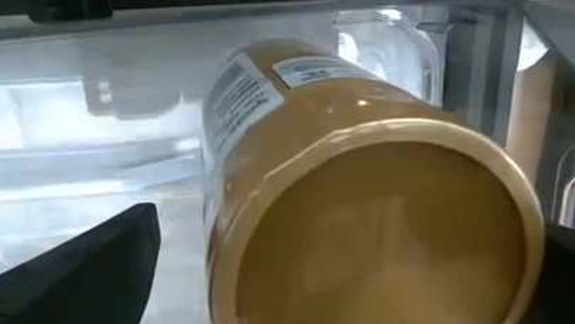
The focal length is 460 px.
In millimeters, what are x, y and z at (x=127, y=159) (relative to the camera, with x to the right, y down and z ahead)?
(-64, -1, 186)

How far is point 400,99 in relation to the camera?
83mm

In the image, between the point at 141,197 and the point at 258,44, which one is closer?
the point at 258,44

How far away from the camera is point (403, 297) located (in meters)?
0.091

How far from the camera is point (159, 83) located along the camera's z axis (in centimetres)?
17.8

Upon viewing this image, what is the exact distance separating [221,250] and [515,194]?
51mm

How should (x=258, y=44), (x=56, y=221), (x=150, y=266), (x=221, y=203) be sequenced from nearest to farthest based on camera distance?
(x=221, y=203), (x=150, y=266), (x=258, y=44), (x=56, y=221)

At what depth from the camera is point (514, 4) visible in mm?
178

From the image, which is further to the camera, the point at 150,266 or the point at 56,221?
the point at 56,221

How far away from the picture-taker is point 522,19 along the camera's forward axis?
7.09 inches

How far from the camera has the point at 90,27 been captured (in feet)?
0.544

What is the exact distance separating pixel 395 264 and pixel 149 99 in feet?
0.410

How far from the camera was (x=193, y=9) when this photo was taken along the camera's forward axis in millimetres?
170

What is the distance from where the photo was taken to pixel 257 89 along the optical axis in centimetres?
10.9

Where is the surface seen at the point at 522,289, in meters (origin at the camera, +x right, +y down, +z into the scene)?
(0.044, 0.024, 0.088)

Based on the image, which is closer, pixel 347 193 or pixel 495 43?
pixel 347 193

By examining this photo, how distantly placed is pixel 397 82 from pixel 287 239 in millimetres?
129

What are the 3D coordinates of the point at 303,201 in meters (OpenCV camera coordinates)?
(0.003, 0.007, 0.080)

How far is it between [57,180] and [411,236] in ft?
0.491

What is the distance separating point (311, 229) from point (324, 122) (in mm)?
19

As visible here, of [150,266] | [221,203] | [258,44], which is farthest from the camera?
[258,44]

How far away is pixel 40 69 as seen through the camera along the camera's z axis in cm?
16.8
